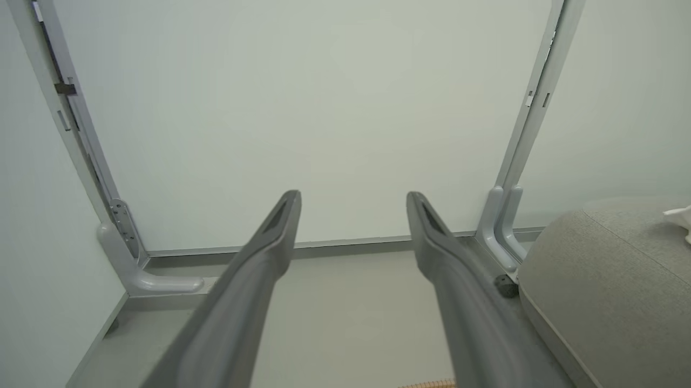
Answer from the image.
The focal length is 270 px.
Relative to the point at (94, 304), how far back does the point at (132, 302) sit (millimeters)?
About 156 mm.
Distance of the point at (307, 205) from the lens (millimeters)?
I'd say 674 mm.
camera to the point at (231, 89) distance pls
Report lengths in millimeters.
About 519 mm from the camera.
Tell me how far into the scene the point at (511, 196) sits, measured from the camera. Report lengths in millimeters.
Depth: 759 mm.
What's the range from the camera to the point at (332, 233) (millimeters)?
731 mm, roughly.
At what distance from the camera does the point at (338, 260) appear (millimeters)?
787 mm from the camera.
